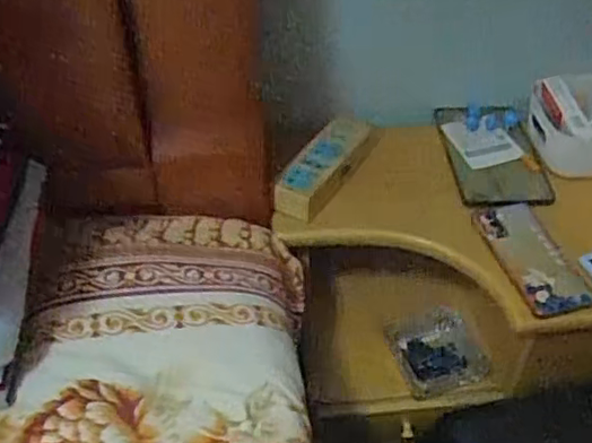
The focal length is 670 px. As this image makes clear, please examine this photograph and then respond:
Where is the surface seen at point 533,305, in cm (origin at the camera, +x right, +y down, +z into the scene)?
(25.5, 9.0, 69.8)

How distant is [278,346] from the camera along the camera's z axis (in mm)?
635

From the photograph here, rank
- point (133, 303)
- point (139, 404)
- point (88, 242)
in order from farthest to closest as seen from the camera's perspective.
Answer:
point (88, 242)
point (133, 303)
point (139, 404)

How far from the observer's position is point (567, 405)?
81.6 centimetres

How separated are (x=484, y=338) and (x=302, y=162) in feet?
1.071

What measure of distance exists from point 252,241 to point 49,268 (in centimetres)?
20.1

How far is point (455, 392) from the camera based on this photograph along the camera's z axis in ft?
2.665

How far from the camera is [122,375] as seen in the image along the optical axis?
594 millimetres

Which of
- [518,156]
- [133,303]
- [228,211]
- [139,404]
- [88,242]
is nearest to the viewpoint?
[139,404]

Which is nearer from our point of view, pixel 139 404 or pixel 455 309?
pixel 139 404

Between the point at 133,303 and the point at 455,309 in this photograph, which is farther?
the point at 455,309

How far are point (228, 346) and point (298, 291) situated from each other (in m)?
0.152

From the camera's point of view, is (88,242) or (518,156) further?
(518,156)

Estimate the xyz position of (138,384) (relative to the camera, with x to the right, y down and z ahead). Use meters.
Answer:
(-0.135, 0.142, 0.590)

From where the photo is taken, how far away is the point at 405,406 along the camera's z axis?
80.9 cm

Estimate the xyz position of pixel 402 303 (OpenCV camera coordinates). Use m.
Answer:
(0.146, 0.112, 0.906)

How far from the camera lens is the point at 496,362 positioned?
2.689 ft

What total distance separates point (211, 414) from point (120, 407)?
3.04 inches

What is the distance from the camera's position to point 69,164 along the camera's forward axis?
2.361 feet

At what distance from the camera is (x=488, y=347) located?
2.749ft

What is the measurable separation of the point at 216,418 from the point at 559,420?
1.595ft

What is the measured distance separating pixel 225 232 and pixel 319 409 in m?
0.243

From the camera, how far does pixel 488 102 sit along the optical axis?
3.062 ft
